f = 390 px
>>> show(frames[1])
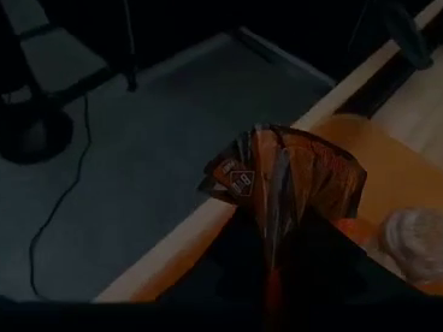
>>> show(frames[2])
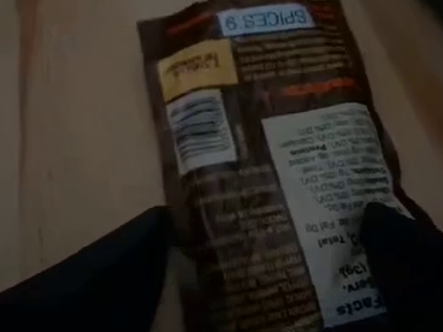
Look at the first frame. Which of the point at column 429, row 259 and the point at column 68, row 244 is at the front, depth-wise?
the point at column 429, row 259
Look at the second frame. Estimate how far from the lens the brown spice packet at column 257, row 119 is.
0.10 metres
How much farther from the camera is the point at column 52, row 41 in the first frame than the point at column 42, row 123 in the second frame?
1.64 metres
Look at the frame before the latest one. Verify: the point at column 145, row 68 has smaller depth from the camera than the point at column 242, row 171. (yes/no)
no
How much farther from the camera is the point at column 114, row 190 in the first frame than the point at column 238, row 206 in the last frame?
1.24 metres
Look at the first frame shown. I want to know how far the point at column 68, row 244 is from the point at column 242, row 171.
1.23 metres
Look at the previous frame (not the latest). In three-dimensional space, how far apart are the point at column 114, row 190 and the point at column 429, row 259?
1.23 metres
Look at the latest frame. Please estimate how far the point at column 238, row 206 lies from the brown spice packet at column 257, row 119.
0.02 metres
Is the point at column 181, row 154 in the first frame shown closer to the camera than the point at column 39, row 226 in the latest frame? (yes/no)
no
